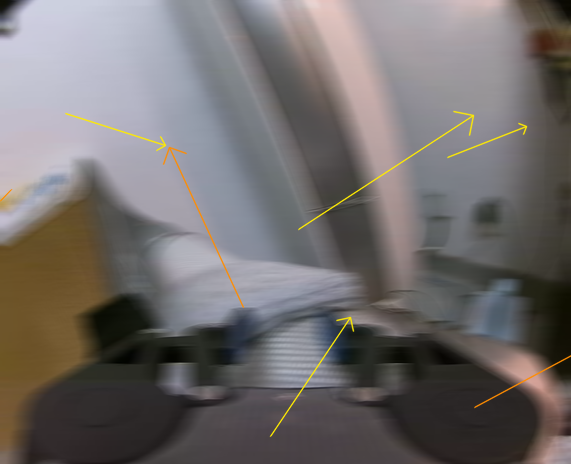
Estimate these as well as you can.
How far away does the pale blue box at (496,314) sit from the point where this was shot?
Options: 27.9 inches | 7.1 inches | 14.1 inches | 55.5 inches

14.1 inches

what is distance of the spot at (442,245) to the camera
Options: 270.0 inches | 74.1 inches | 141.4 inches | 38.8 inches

38.8 inches

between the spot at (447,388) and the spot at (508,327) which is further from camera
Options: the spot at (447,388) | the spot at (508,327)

the spot at (508,327)

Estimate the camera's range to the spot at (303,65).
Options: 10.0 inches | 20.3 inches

20.3 inches

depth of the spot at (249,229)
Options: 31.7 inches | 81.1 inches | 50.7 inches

31.7 inches

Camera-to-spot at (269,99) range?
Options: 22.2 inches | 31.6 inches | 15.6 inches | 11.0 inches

22.2 inches

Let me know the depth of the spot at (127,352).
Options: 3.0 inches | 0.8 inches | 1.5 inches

3.0 inches

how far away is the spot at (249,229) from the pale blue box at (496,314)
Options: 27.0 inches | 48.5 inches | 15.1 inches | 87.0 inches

27.0 inches

